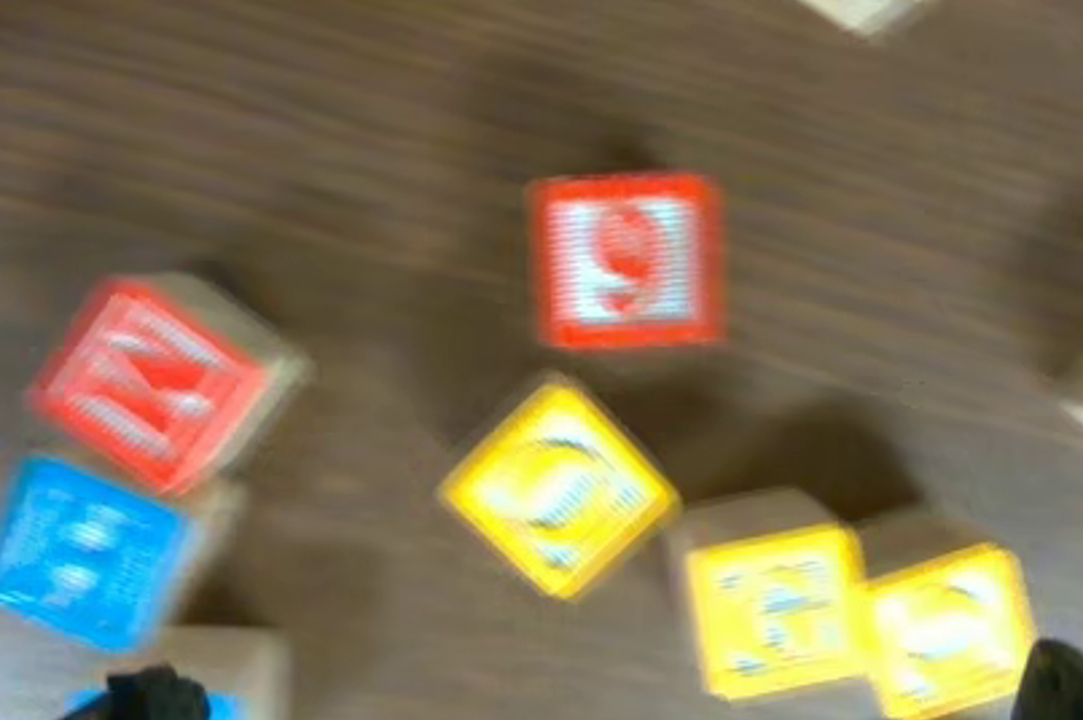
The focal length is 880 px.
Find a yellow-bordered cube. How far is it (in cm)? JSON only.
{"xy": [554, 490], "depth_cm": 16.4}
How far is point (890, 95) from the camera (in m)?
0.187
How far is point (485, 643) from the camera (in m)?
0.200
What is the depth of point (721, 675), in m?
0.172
